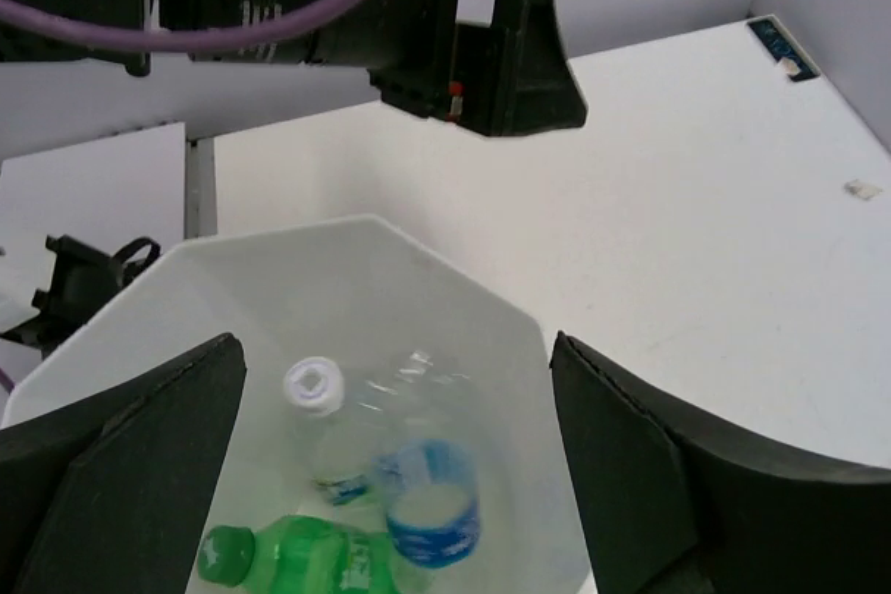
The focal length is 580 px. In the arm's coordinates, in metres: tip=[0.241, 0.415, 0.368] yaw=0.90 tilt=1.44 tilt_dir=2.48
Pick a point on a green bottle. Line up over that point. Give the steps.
Green bottle: pixel (311, 569)
Spot straight below the gripper: (436, 501)
Offset right in the picture ≈ -0.065 m
Offset up in the picture ≈ -0.036 m
Picture right, in the arm's axes = (cos(yaw), sin(yaw)) = (cos(0.90), sin(0.90)) = (0.622, 0.783)
Picture up, in the arm's axes = (-sin(yaw), cos(yaw)) = (-0.783, 0.622)
Move = offset right × picture right + offset up × picture up = -0.065 × (0.622, 0.783) + (-0.036) × (-0.783, 0.622) = (-0.012, -0.073) m
Goal = tip + move = (0.241, 0.415) + (-0.012, -0.073) = (0.229, 0.342) m
Distance to move = √((-0.012)² + (-0.073)²) = 0.074 m
Lined up to begin with (within 0.02 m)? 0.074 ≥ 0.02, so no
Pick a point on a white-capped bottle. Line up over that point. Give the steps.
White-capped bottle: pixel (313, 408)
Spot straight below the gripper: (436, 501)
Offset right in the picture ≈ -0.062 m
Offset up in the picture ≈ 0.038 m
Picture right, in the arm's axes = (cos(yaw), sin(yaw)) = (cos(0.90), sin(0.90)) = (0.622, 0.783)
Picture up, in the arm's axes = (-sin(yaw), cos(yaw)) = (-0.783, 0.622)
Move = offset right × picture right + offset up × picture up = -0.062 × (0.622, 0.783) + 0.038 × (-0.783, 0.622) = (-0.068, -0.025) m
Goal = tip + move = (0.241, 0.415) + (-0.068, -0.025) = (0.173, 0.390) m
Distance to move = √((-0.068)² + (-0.025)²) = 0.072 m
Lined up to begin with (within 0.02 m)? 0.072 ≥ 0.02, so no
